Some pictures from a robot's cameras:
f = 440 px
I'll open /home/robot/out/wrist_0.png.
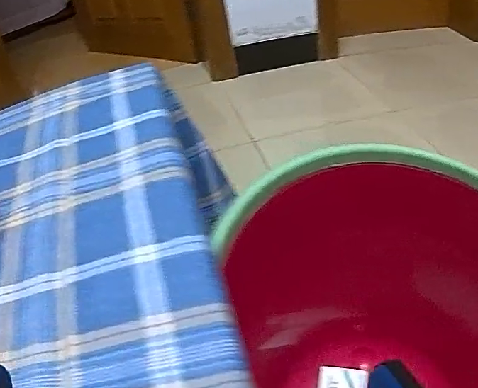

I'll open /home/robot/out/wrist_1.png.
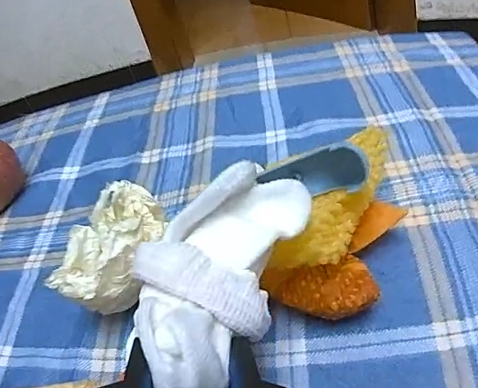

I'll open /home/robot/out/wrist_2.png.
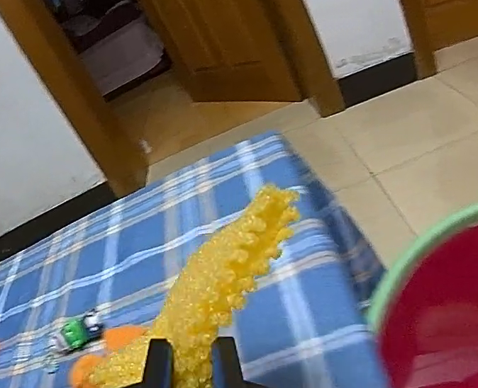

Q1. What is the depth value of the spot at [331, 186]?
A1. In this image, the depth of the spot at [331, 186] is roughly 132.6 cm.

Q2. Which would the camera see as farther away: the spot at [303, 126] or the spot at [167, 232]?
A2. Checking the spot at [303, 126] against the spot at [167, 232], the farther from the camera turns out to be the spot at [303, 126].

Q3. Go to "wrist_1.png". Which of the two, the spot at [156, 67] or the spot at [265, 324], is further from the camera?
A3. From the camera's viewpoint, the farther of the spot at [156, 67] and the spot at [265, 324] is the spot at [156, 67].

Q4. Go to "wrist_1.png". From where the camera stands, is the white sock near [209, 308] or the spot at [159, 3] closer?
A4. Between the white sock near [209, 308] and the spot at [159, 3], the lens is nearest to the white sock near [209, 308].

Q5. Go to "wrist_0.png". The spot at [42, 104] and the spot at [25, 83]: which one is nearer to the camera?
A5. Of the spot at [42, 104] and the spot at [25, 83], the shallower in depth is the spot at [42, 104].

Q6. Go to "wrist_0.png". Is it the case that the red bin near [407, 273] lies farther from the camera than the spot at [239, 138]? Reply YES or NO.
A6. NO.

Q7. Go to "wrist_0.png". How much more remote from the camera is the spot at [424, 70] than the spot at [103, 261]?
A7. From the camera, the spot at [424, 70] is more distant than the spot at [103, 261] by 138.3 cm.

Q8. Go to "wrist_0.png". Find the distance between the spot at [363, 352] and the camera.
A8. Looking through the camera, the spot at [363, 352] is about 42.7 cm away.

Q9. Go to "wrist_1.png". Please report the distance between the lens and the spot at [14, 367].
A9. The distance from the camera to the spot at [14, 367] is 18.8 cm.

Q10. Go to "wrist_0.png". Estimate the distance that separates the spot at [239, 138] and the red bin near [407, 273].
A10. Between the spot at [239, 138] and the red bin near [407, 273], the distance is 103.7 cm.

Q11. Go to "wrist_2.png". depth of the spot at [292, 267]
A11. From where the picture was taken, the spot at [292, 267] is about 29.1 cm away.

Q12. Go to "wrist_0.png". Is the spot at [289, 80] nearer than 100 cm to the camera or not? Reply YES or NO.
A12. NO.

